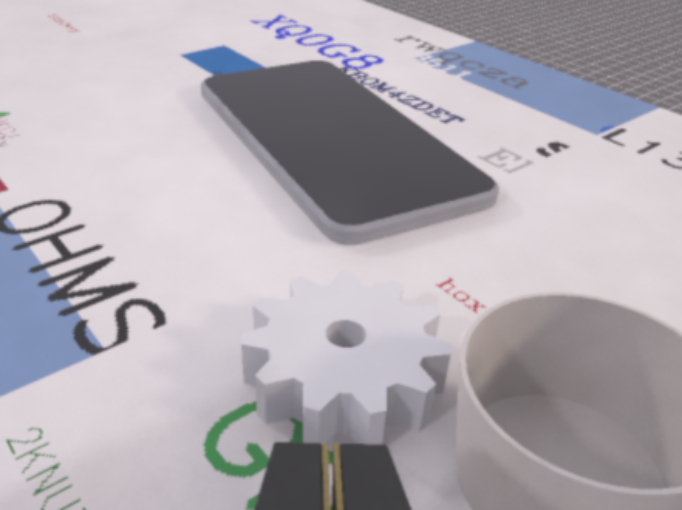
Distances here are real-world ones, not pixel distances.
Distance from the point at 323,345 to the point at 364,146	12.9 centimetres
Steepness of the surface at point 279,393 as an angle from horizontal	90°
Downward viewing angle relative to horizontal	36°
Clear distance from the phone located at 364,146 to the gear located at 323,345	3.3 centimetres
